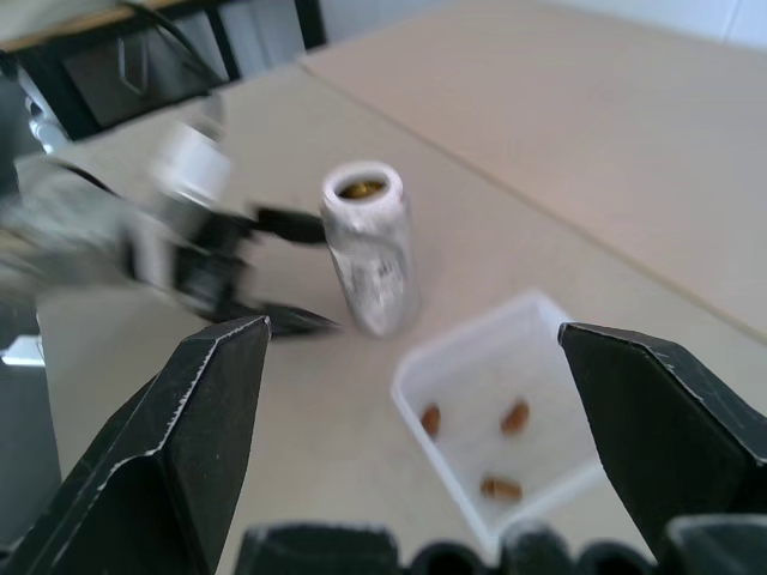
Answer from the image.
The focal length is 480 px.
> wondering how long the open-mouthed jar seen at (370,244) is
Probably 0.115 metres.
> Let's figure out how wide the open-mouthed jar seen at (370,244) is.
0.047 metres
> Depth estimate for the box seen at (502,407), please.
0.276 metres, roughly.
